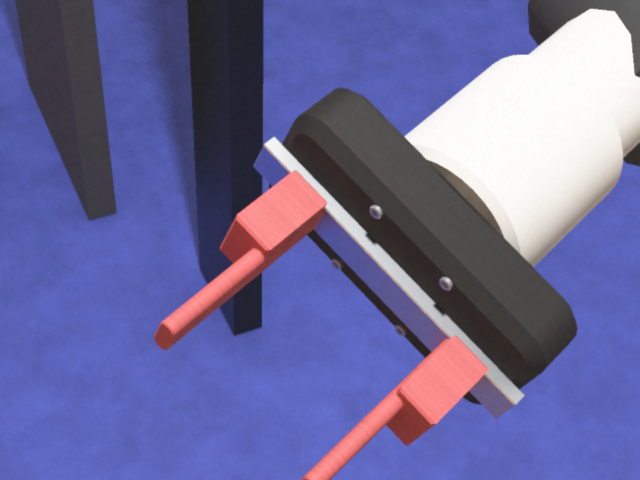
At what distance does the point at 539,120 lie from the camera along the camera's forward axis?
43.6 centimetres

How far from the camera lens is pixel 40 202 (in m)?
1.74

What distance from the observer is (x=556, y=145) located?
1.426 feet

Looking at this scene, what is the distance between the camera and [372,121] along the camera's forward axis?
420mm

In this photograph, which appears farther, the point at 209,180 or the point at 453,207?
the point at 209,180

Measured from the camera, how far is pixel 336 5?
2117 mm

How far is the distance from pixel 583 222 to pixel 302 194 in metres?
1.39

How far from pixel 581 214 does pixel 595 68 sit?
5.7 cm

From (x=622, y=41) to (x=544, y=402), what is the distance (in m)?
1.09

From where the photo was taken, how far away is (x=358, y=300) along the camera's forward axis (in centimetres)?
162.7

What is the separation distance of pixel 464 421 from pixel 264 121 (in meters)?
0.63

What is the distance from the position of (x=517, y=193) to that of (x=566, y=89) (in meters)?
0.05

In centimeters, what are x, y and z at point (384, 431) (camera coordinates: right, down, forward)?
(7.9, 23.3, 147.6)

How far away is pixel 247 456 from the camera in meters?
1.44

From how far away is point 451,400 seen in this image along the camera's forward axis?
401 millimetres

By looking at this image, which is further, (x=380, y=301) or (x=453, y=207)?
(x=380, y=301)

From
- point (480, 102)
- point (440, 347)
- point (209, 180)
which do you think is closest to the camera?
point (440, 347)

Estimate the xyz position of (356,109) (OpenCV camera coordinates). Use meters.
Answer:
(0.013, -0.045, 0.420)

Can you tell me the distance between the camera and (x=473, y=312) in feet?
1.34

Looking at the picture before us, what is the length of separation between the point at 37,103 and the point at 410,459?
84.7 cm

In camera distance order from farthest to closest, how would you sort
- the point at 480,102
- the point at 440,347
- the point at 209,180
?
the point at 209,180
the point at 480,102
the point at 440,347

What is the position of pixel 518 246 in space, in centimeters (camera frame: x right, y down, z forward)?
(6.9, 0.2, 42.3)

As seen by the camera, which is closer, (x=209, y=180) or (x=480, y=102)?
(x=480, y=102)
